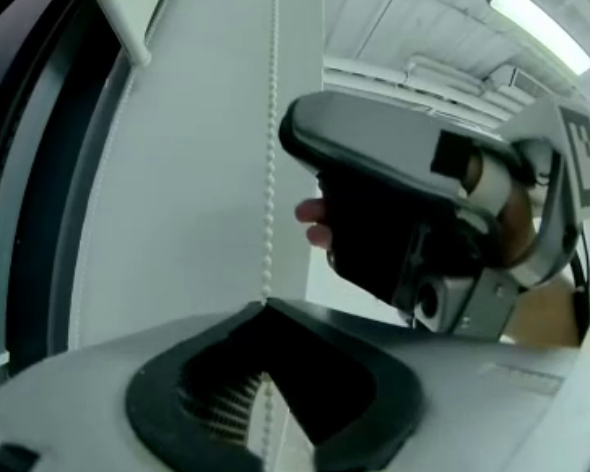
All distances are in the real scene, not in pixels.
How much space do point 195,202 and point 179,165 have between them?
4.2 centimetres

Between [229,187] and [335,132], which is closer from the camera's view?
[335,132]

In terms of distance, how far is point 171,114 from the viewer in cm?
21.3

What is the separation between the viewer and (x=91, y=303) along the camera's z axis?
0.612ft

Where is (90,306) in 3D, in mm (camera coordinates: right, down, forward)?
(-188, 77, 186)

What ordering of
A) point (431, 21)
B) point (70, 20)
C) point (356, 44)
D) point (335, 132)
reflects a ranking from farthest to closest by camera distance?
point (356, 44) > point (431, 21) > point (70, 20) > point (335, 132)

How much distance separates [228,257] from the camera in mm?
219

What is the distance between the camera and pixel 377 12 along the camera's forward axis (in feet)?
4.018

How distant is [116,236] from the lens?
7.72 inches

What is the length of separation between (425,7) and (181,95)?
74.78 inches

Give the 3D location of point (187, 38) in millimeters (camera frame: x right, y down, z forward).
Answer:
(-124, -237, 216)

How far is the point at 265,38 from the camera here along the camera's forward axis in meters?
0.236

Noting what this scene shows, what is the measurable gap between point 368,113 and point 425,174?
32 millimetres

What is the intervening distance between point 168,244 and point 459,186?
0.216 m

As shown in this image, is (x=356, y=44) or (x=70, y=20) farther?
(x=356, y=44)

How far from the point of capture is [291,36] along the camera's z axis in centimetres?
24.2

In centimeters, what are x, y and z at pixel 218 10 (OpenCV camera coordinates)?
(-9.1, -29.2, 22.5)

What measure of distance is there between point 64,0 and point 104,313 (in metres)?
0.325

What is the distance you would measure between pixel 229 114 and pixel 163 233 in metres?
0.139

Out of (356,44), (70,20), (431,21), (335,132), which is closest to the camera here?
(335,132)

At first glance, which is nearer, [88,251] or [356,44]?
[88,251]

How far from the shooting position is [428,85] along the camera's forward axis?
1.534 m

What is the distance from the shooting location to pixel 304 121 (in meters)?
0.090
